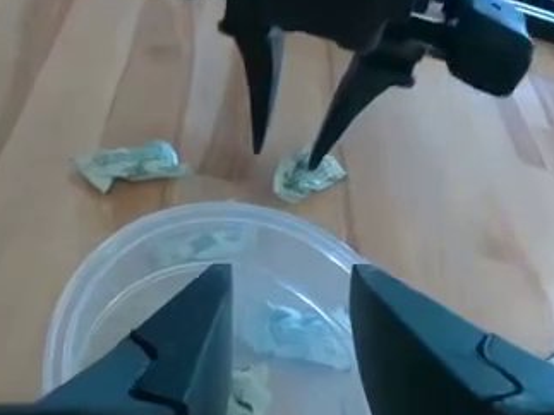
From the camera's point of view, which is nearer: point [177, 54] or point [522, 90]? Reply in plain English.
That would be point [177, 54].
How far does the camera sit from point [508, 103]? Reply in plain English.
Estimated at 0.461 metres.
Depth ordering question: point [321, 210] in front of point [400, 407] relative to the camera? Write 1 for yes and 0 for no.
0
